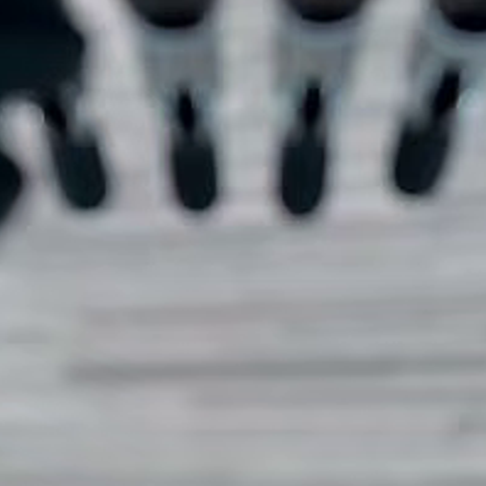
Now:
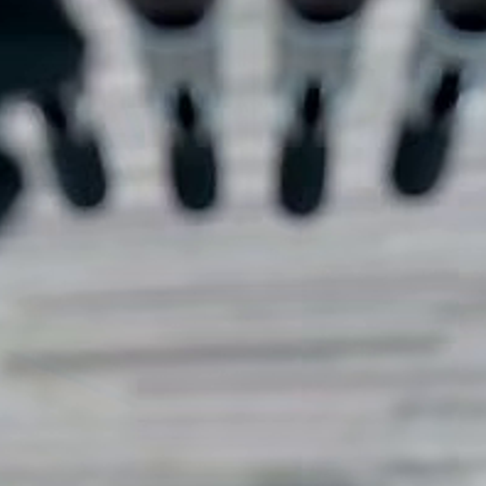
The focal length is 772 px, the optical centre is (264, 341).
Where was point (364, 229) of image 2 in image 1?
[412, 252]
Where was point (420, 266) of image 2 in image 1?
[476, 287]
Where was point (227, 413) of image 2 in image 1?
[284, 425]
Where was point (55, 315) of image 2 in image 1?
[117, 329]
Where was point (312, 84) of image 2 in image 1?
on the gripper
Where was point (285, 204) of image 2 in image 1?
on the gripper
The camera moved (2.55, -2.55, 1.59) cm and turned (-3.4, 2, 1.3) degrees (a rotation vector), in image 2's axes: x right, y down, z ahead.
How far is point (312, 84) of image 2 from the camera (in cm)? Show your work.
Same point in image 1: it moves with the camera, so can't triangulate
Depth by eye ≈ 13.4 cm
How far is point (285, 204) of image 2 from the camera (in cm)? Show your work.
Same point in image 1: it moves with the camera, so can't triangulate
Depth by eye ≈ 16.5 cm
